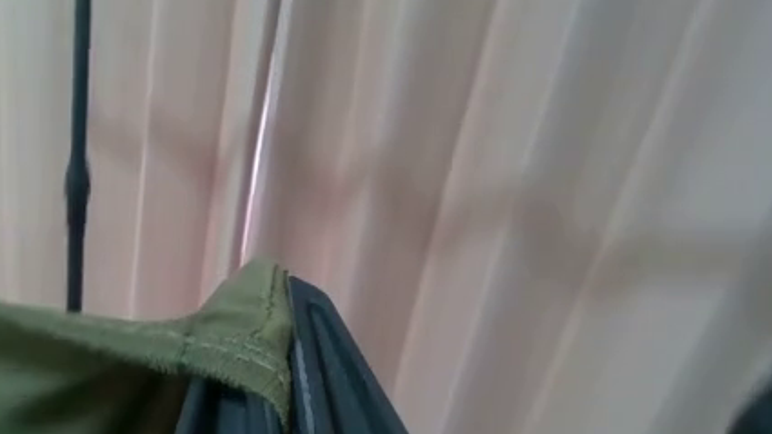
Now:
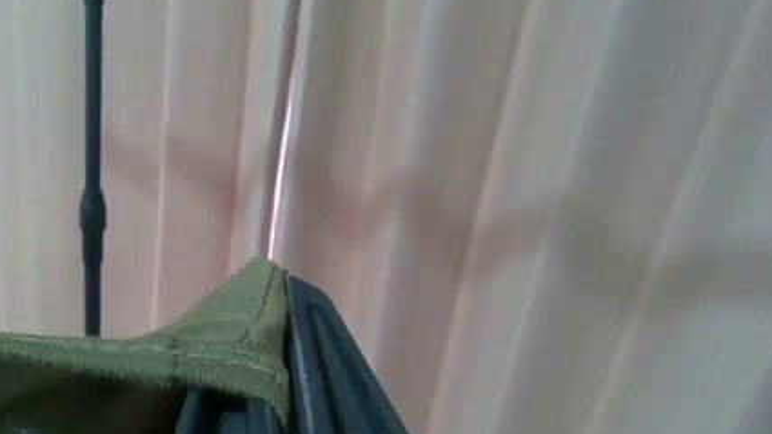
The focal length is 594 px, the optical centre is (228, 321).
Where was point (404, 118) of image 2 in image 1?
[378, 102]
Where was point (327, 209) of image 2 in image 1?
[303, 187]
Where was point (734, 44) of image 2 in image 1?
[680, 46]
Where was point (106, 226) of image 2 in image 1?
[90, 195]
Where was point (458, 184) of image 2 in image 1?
[427, 167]
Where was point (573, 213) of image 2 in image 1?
[531, 198]
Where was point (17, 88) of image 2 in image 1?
[0, 55]
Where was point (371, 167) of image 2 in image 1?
[346, 148]
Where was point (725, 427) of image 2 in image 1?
[658, 400]
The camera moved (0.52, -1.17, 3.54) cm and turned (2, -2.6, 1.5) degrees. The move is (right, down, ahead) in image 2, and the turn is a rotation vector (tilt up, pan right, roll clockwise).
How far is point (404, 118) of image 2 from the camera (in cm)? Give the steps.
In image 1: (378, 102)
Lens distortion: small
Without the rotation = (378, 102) rotated by (-2, 2.6, -1.5) degrees = (399, 119)
Shift in x = 399 - 404 = -5 px, too small to triangulate
Depth ≈ 72.5 cm
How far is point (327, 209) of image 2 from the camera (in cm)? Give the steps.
In image 1: (303, 187)
Lens distortion: small
Without the rotation = (303, 187) rotated by (-2, 2.6, -1.5) degrees = (327, 206)
Shift in y = 206 - 209 = -3 px, too small to triangulate
Depth ≈ 80.1 cm
